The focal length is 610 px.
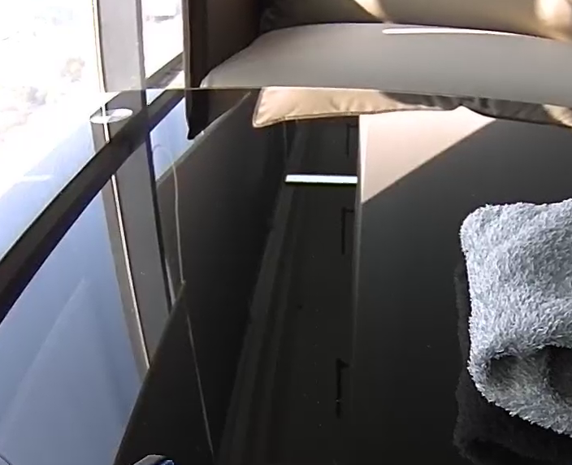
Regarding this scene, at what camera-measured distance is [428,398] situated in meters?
0.21

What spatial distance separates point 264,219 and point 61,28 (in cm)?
187.4

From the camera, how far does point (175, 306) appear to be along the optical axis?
0.28 m

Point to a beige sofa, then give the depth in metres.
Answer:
(490, 17), 1.251 metres

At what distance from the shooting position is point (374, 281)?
29.0 cm

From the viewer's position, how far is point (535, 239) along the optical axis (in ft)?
0.78

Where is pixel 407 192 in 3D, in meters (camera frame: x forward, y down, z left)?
(0.380, -0.026, -0.076)

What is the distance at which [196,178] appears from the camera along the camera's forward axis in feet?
1.35

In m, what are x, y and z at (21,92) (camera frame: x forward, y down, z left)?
(1.692, -0.440, 0.809)

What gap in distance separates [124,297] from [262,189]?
13.3 centimetres

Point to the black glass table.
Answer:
[344,318]

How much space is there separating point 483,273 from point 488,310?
2.5 centimetres

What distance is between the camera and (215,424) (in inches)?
8.42

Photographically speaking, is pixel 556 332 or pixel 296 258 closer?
pixel 556 332

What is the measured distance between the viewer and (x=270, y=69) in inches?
35.43

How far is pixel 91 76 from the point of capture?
2.16 metres

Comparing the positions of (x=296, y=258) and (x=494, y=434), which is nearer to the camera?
(x=494, y=434)

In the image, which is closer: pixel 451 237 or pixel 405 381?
pixel 405 381

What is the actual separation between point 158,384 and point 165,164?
229 millimetres
